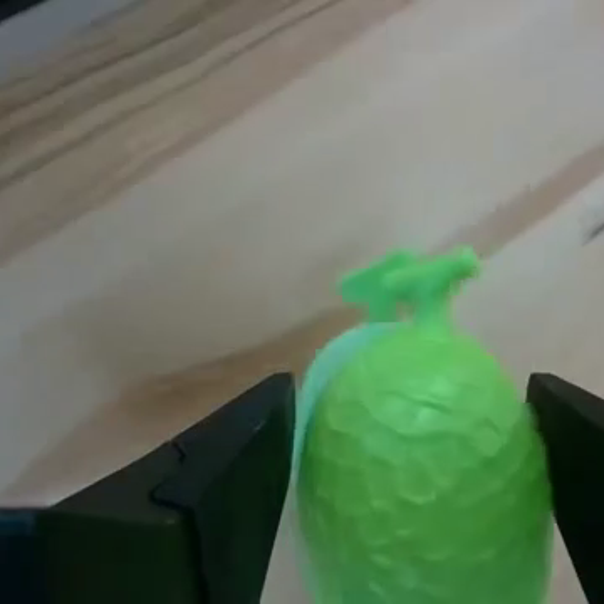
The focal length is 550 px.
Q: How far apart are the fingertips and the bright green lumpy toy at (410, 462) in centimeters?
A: approximately 2.5cm
